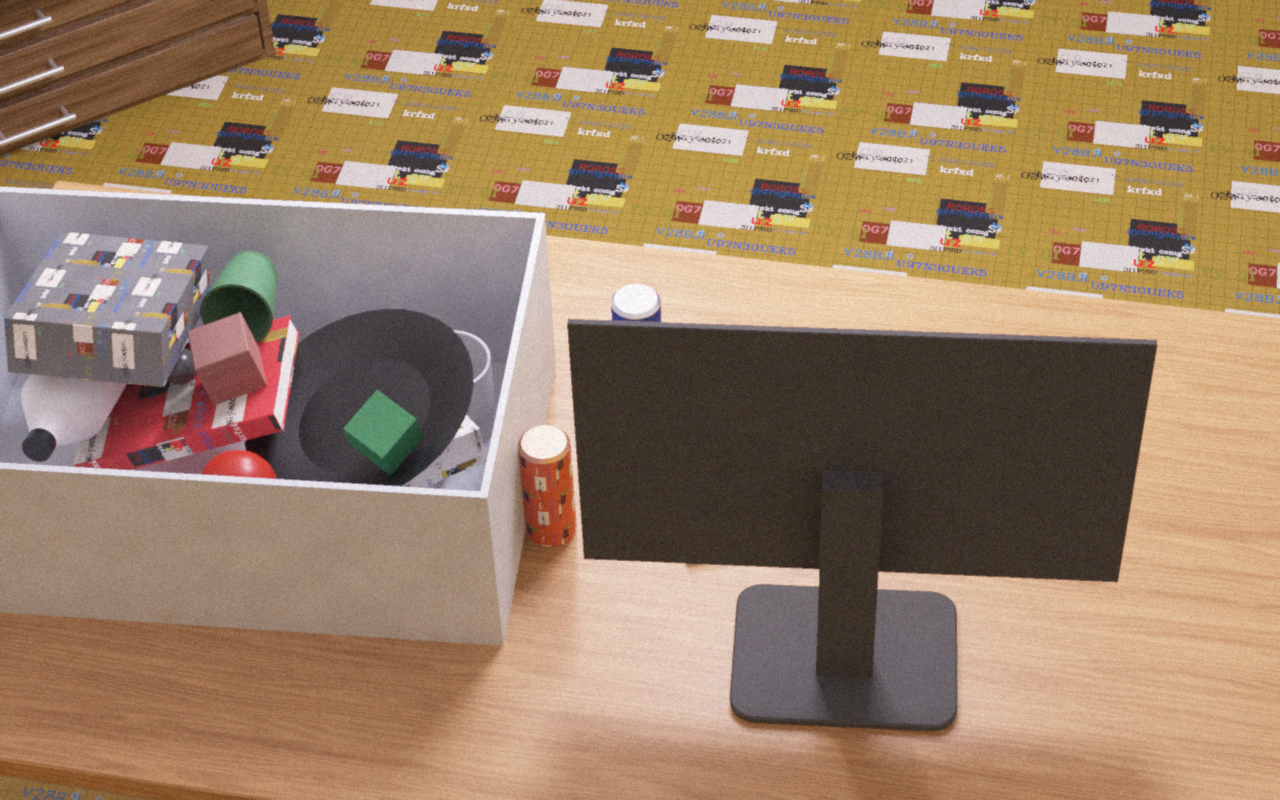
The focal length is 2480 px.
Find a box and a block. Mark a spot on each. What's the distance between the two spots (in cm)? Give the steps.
Box: at (107, 309), depth ≈ 246.0 cm
Block: at (227, 359), depth ≈ 247.9 cm
Difference in the image plane ≈ 12.6 cm
Depth difference = 247.9 - 246.0 = 1.9 cm
Distance = sqrt(difference in the image plane^2 + depth difference^2) = sqrt(12.6^2 + 1.9^2) = 12.7 cm
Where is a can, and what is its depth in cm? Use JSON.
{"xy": [547, 486], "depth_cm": 248.3}
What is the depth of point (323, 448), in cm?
252.0
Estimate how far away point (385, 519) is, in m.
2.347
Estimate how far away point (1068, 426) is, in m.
2.176
